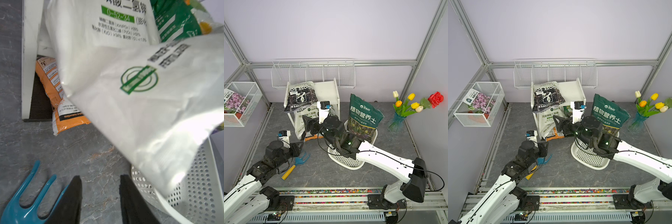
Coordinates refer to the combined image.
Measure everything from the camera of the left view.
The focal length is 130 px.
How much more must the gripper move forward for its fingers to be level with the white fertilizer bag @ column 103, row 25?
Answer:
Around 3.5 inches
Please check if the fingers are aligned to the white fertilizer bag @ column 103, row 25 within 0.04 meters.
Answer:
No
